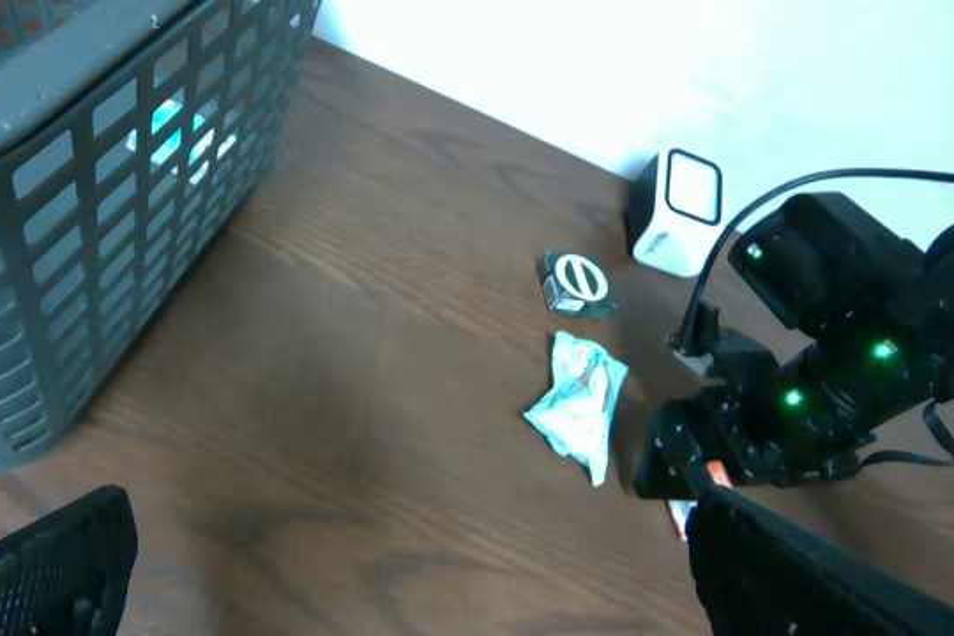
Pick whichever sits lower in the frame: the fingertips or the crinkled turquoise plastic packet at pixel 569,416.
The fingertips
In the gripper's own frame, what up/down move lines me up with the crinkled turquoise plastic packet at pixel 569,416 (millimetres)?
Down: 190 millimetres
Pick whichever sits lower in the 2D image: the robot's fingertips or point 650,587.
Point 650,587
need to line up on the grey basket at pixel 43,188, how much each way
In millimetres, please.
Left: 114 millimetres, then up: 30 millimetres
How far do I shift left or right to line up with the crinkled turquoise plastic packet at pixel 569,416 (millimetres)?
Right: 126 millimetres
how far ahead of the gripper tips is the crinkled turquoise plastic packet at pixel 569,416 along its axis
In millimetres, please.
Around 295 millimetres
